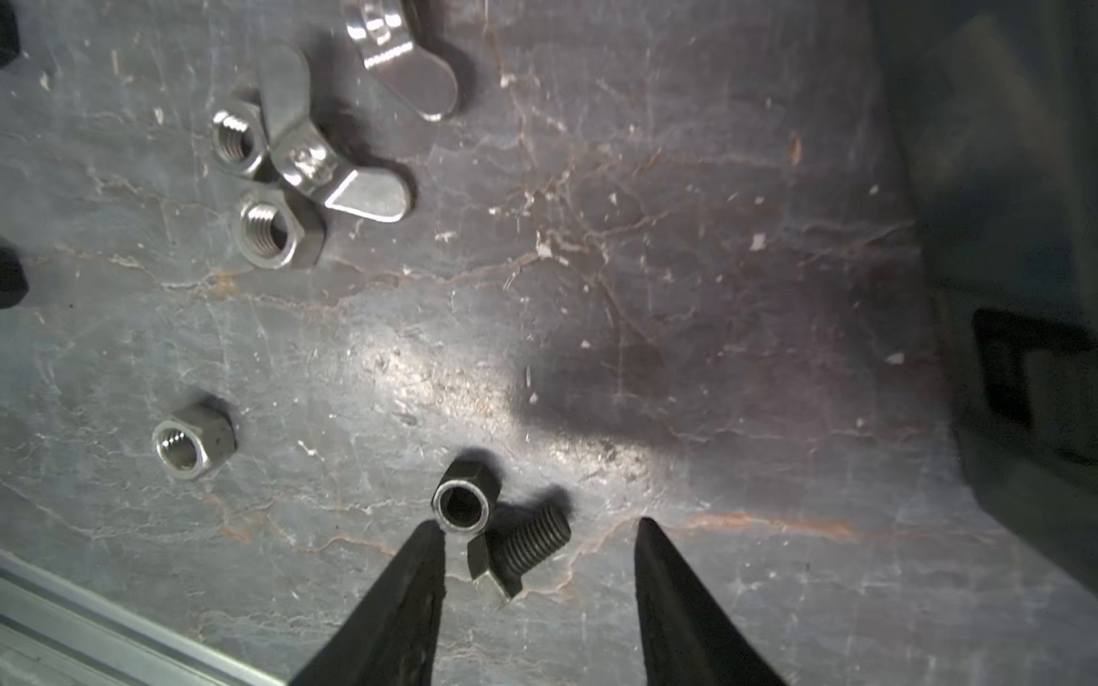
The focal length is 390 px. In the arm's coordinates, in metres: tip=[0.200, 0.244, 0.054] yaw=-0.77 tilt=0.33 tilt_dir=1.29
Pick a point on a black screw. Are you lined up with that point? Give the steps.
Black screw: pixel (543, 534)
Spot straight below the gripper: (555, 458)
Gap right in the picture ≈ -0.003 m
Gap up in the picture ≈ -0.021 m
Picture right, in the arm's axes = (cos(yaw), sin(yaw)) = (cos(-0.77), sin(-0.77)) = (0.718, -0.696)
Picture up, in the arm's axes = (-sin(yaw), cos(yaw)) = (0.696, 0.718)
Move = gap right × picture right + gap up × picture up = -0.003 × (0.718, -0.696) + (-0.021) × (0.696, 0.718) = (-0.017, -0.013) m
Target = tip + move = (0.200, 0.244) + (-0.017, -0.013) = (0.183, 0.231) m
Distance to move = √((-0.017)² + (-0.013)²) = 0.021 m
Lined up (within 0.02 m)? 0.021 ≥ 0.02, so no
